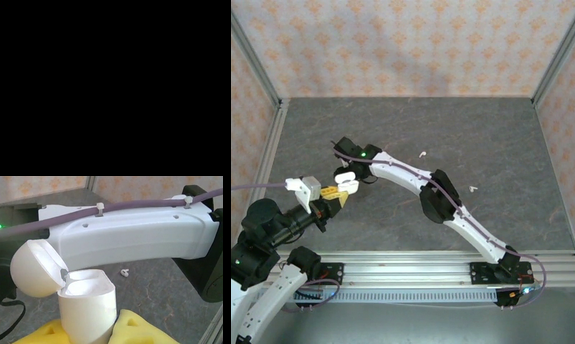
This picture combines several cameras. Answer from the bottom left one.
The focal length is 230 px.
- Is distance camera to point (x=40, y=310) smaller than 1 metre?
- yes
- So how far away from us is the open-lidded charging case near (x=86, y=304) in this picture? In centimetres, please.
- approximately 7.4 centimetres
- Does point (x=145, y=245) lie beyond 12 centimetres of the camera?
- yes
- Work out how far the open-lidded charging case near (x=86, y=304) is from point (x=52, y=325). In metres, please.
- approximately 0.019 metres
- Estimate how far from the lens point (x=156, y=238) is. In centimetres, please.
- approximately 23.2 centimetres
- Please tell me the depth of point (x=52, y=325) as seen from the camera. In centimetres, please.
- approximately 8.3 centimetres
